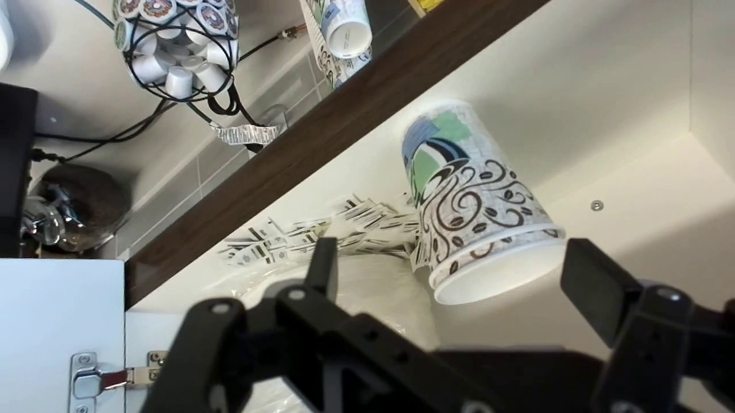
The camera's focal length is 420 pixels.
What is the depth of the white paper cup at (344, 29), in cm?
54.0
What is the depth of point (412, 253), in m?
0.476
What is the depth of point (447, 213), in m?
0.257
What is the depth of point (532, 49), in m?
0.276
